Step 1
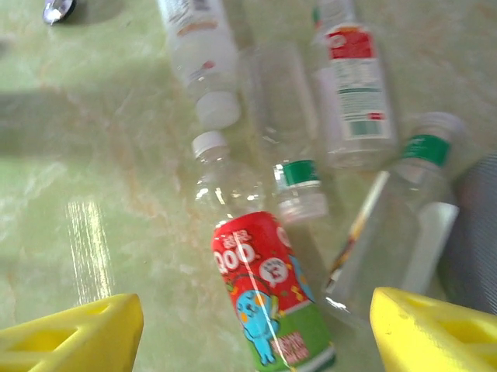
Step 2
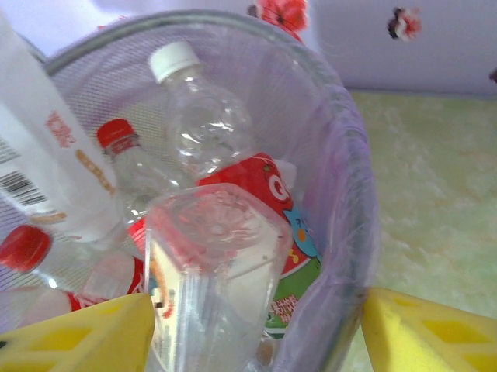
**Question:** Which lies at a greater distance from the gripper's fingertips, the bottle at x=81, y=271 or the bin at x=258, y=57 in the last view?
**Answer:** the bottle

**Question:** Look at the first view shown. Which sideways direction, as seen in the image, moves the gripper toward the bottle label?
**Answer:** right

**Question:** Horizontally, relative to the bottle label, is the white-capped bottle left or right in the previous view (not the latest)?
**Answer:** left

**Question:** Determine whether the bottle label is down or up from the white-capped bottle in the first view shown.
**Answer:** down

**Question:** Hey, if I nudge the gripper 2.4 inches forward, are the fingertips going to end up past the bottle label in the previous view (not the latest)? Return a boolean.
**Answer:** false

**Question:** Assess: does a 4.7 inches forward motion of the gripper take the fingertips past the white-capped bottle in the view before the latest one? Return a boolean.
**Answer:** false

